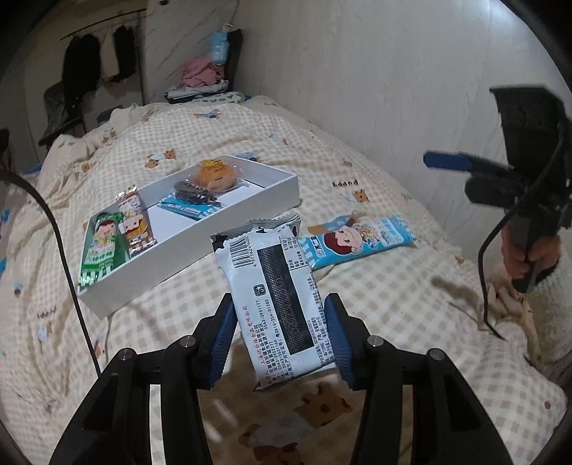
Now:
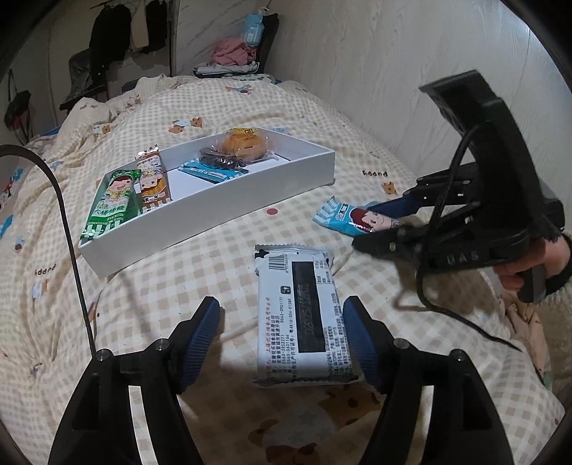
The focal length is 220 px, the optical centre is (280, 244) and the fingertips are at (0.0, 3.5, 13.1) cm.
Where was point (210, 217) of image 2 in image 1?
[190, 255]
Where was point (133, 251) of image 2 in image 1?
[126, 293]
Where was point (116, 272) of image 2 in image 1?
[113, 312]
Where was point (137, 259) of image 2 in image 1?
[129, 299]
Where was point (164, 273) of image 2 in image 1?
[154, 310]
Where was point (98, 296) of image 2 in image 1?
[100, 334]
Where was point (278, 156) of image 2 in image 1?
[248, 182]
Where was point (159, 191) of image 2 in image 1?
[142, 231]
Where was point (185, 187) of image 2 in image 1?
[165, 225]
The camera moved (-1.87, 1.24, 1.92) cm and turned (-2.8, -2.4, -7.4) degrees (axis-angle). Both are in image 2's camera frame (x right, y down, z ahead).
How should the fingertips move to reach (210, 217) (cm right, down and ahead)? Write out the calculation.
Same point in image 1: (190, 255)
Lens distortion: too large to triangulate
Depth ≈ 18.0 cm
Right of the camera ≈ -5.9 cm
Down from the camera ≈ -2.3 cm
Offset = (right, down, depth) − fingertips = (-5.9, -2.3, 18.0) − (0.0, 3.5, 13.1) = (-5.9, -5.8, 4.9) cm
Between the fingers? no
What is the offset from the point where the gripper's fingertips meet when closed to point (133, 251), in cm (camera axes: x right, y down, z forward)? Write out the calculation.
Same point in image 1: (126, 293)
Lens distortion: too large to triangulate
Depth ≈ 15.3 cm
Right of the camera ≈ -12.1 cm
Down from the camera ≈ 0.6 cm
Offset = (right, down, depth) − fingertips = (-12.1, 0.6, 15.3) − (0.0, 3.5, 13.1) = (-12.1, -2.9, 2.2) cm
Between the fingers? no
